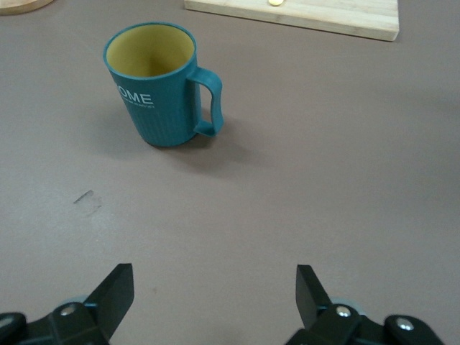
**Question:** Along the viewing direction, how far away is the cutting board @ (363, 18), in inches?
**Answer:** Approx. 16 inches.

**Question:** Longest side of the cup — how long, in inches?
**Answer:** Approx. 5 inches.

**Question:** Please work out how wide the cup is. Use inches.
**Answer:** Approx. 3 inches.

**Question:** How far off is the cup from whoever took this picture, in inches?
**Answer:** Approx. 11 inches.

